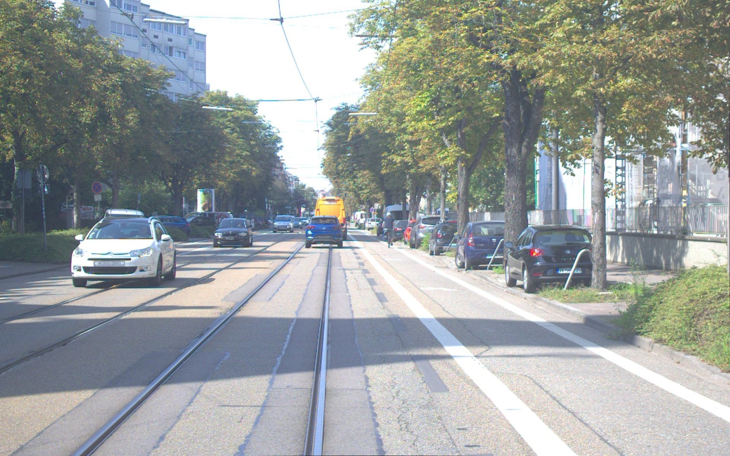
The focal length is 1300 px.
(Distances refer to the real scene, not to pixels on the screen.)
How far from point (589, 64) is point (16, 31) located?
2387cm

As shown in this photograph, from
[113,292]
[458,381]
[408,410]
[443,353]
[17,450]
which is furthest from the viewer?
[113,292]

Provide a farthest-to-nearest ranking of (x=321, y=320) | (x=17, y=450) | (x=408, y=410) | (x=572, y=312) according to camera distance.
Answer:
(x=572, y=312)
(x=321, y=320)
(x=408, y=410)
(x=17, y=450)

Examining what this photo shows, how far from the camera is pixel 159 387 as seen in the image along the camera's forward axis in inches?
455

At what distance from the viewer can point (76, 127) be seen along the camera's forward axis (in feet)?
162

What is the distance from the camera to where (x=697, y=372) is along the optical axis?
546 inches

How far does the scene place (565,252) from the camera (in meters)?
27.4

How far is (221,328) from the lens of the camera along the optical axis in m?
17.9

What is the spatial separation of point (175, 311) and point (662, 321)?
7904 millimetres

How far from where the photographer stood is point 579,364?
1403 cm

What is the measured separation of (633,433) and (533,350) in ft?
19.8

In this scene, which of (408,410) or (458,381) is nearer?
(408,410)

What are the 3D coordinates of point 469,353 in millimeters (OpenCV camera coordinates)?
(1206, 1451, 14655)

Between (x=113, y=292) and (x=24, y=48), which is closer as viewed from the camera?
(x=113, y=292)

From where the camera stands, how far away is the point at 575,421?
9907 mm

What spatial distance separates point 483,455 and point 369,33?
40.1m

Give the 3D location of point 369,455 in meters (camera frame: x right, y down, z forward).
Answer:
(0.04, 1.48, 8.37)

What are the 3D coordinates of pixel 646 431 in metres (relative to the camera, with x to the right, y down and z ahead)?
(2.07, 1.52, 9.52)

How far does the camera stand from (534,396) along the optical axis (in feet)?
36.7

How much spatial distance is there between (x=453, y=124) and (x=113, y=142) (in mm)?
18907

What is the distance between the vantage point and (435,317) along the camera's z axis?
1993 centimetres

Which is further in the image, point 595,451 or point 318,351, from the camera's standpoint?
point 318,351

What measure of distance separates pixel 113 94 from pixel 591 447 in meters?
36.5
